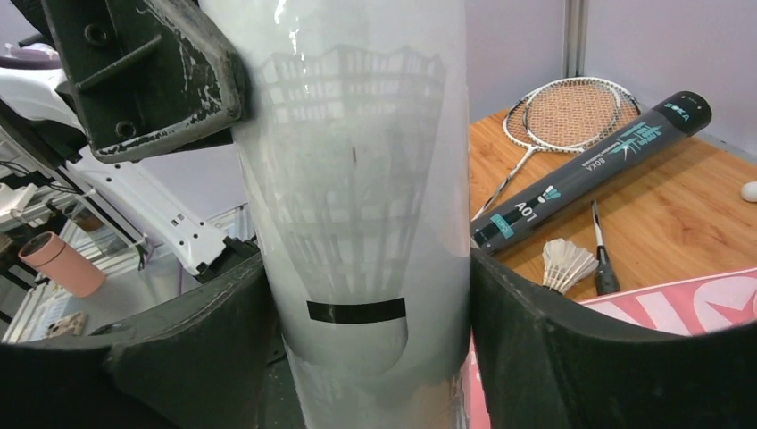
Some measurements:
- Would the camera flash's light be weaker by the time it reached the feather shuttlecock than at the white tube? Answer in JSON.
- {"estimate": "yes"}
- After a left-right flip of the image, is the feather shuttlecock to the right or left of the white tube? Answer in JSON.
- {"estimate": "left"}
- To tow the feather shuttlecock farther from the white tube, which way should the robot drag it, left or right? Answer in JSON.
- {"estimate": "right"}
